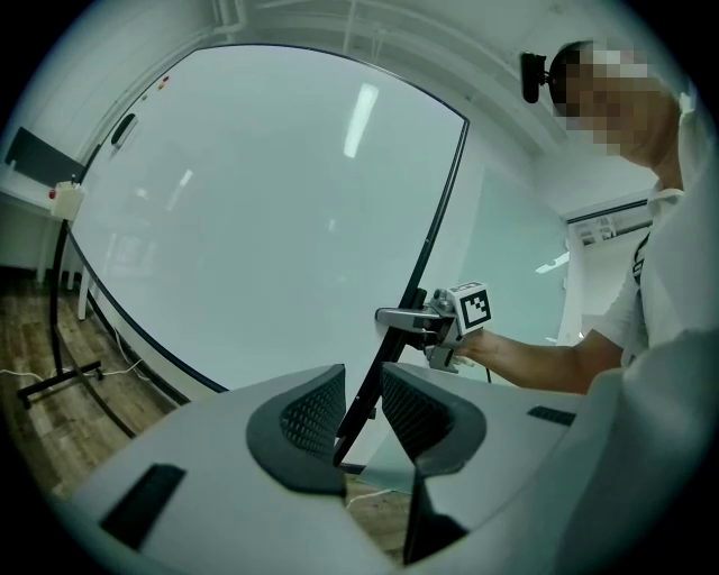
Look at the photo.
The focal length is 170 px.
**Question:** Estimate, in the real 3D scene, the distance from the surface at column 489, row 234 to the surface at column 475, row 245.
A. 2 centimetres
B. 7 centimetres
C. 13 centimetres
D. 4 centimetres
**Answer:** C.

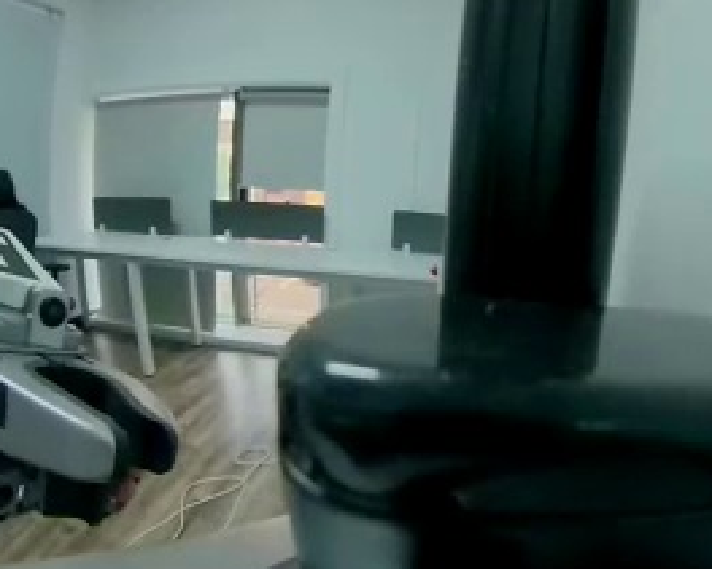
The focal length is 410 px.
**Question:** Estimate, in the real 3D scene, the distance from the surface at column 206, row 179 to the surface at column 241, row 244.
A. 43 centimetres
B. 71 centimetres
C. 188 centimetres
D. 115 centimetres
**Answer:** B.

